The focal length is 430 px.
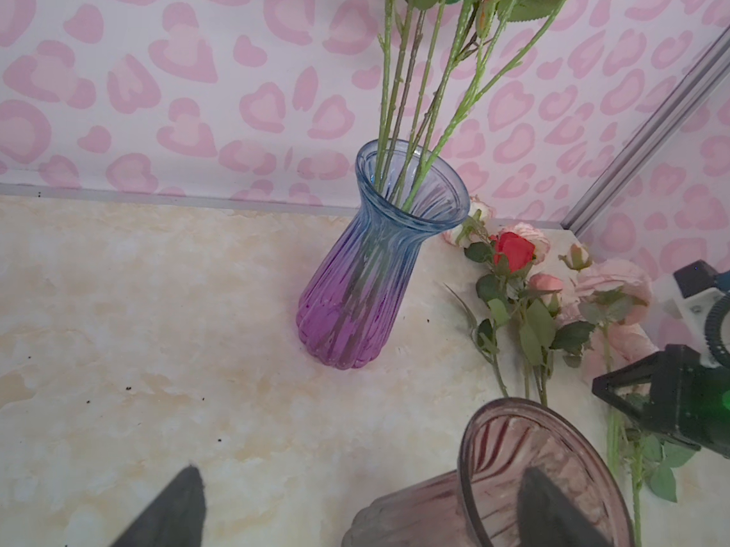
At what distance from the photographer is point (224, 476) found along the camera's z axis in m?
0.377

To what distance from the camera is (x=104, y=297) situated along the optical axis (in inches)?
17.01

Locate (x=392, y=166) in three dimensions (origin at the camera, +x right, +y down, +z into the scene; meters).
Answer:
(0.023, -0.088, 0.372)

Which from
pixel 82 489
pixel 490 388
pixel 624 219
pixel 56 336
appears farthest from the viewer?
pixel 624 219

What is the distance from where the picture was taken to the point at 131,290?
448 mm

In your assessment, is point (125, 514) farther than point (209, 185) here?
No

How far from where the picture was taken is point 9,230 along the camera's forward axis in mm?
440

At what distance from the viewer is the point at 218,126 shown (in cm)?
51.5

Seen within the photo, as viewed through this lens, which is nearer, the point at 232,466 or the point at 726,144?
the point at 232,466

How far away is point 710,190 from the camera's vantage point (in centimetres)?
68.0

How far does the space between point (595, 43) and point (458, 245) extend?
1.056 ft

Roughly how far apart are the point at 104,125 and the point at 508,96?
52.5 centimetres

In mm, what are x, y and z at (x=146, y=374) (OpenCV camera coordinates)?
(-204, 87, 403)

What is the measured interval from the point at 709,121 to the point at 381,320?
63.5cm

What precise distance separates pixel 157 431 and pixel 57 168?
1.074 ft

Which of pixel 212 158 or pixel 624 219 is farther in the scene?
pixel 624 219

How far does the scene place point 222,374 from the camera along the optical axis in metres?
0.428

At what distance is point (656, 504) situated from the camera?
1.700 ft

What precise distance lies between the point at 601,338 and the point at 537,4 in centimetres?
43.5

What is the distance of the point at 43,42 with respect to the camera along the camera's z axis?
39.9 cm

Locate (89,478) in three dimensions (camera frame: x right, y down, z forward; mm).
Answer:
(-216, 149, 342)

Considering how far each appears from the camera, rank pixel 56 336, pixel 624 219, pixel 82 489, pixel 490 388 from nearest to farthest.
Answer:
pixel 82 489 → pixel 56 336 → pixel 490 388 → pixel 624 219

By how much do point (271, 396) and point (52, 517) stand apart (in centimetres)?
18.4
